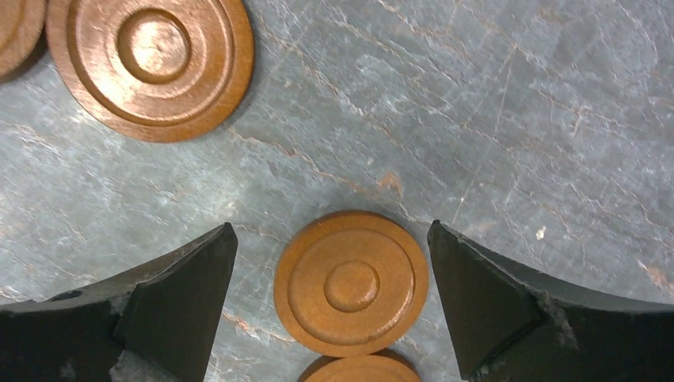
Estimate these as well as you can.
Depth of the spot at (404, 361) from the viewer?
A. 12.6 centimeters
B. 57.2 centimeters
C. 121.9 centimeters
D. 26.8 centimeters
D
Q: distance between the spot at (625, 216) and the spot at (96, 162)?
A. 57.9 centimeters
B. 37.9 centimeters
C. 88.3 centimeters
B
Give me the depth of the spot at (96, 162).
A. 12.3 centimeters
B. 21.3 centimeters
B
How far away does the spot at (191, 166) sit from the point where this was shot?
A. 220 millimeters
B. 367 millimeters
A
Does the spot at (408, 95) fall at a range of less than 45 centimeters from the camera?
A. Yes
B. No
A
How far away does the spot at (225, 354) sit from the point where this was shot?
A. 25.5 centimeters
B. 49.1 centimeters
A
